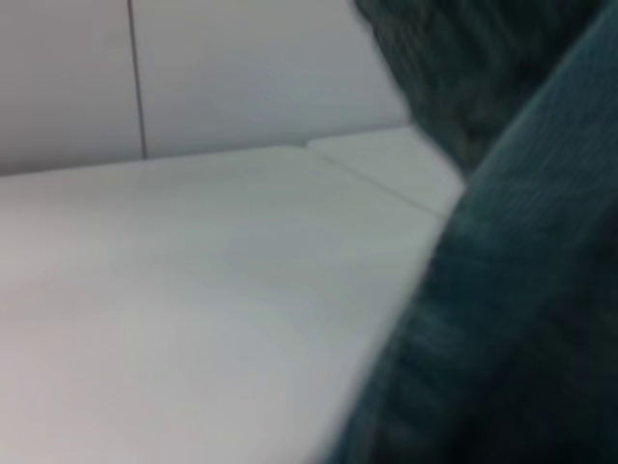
(1) which is nearer, pixel (16, 107) or pixel (317, 238)
Solution: pixel (317, 238)
(2) Can you tell if pixel (67, 177) is closer to the camera than pixel (228, 412)? (yes/no)
Solution: No
(3) From the camera's viewpoint, is pixel (76, 44) closer in than pixel (101, 375)? (yes/no)
Solution: No
(4) How far into the scene is pixel (197, 347), counting from the camera? Measure in meters. Round it. Number only.
Solution: 0.34
